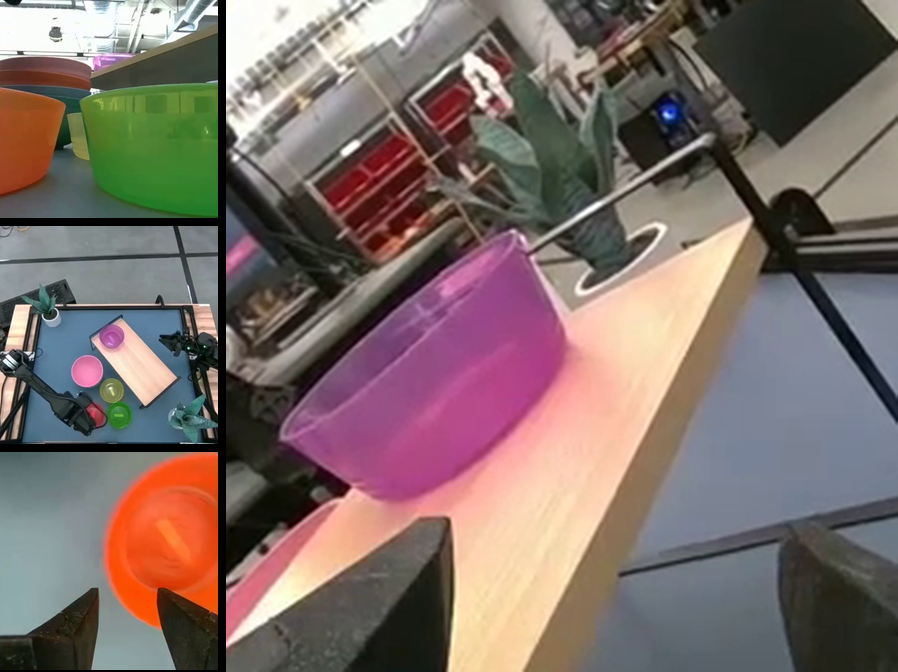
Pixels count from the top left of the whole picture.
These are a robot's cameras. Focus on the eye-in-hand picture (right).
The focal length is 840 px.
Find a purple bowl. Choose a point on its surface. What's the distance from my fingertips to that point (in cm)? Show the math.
Where the fingertips would meet: at (625, 556), depth ~ 10.9 cm
Purple bowl: at (436, 368), depth ~ 25.6 cm
Forward = object depth - fingertip depth = 25.6 - 10.9 = 14.7 cm
Right of the fingertips ~ -4.3 cm
Down from the fingertips ~ -3.2 cm
Straight-line distance = sqrt(forward**2 + right**2 + down**2) = sqrt(14.7**2 + (-4.3)**2 + (-3.2)**2) = 15.6 cm
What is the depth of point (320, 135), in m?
5.25
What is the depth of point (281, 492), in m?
1.03
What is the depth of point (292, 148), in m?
5.26
